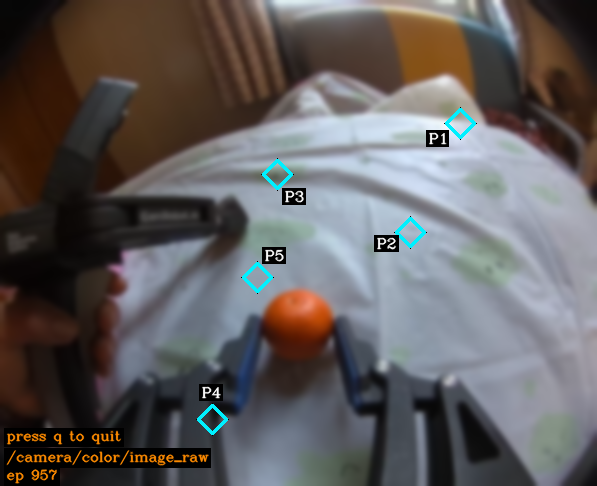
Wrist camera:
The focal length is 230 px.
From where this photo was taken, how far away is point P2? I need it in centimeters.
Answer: 16.4 cm
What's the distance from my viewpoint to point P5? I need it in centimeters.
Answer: 17.3 cm
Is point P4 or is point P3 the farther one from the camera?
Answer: point P3
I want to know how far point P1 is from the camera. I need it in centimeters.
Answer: 26.6 cm
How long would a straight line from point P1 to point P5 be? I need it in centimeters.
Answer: 41.3 cm
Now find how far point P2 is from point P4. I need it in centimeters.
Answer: 17.4 cm
